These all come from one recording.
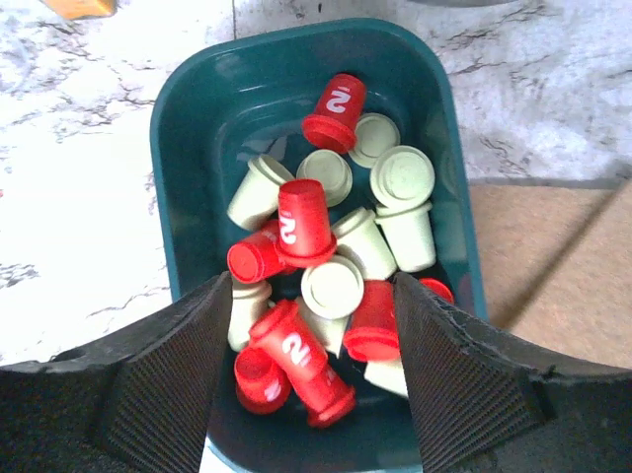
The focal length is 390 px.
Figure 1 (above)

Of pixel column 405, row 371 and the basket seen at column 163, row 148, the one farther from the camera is the basket seen at column 163, row 148.
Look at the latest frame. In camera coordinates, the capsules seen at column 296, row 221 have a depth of 8 inches.
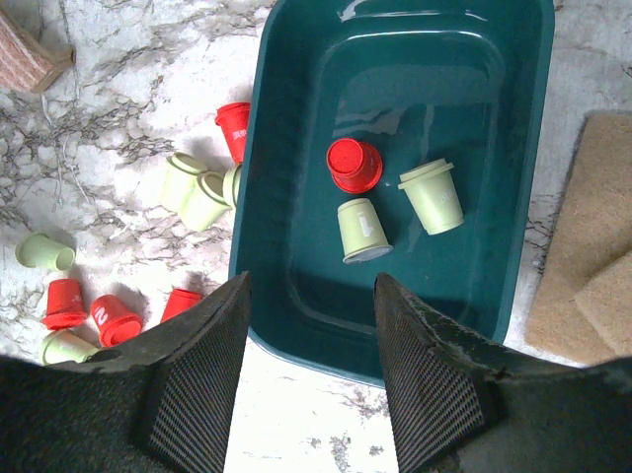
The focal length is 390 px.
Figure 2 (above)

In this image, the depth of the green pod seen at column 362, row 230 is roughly 10 inches.
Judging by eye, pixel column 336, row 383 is 11 inches from the camera.
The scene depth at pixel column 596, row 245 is 9 inches.
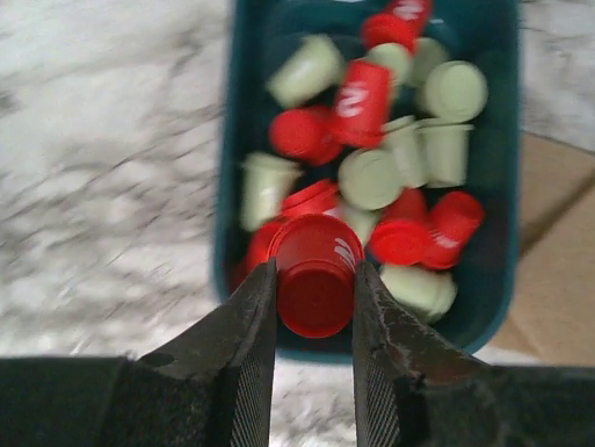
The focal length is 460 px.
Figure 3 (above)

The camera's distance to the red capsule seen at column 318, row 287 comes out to 5 inches.
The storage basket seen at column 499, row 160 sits 10 inches from the camera.
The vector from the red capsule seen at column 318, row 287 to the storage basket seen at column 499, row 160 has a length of 7 inches.
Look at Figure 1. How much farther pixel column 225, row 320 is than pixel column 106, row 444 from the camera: 3 inches.
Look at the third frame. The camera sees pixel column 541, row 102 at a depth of 13 inches.
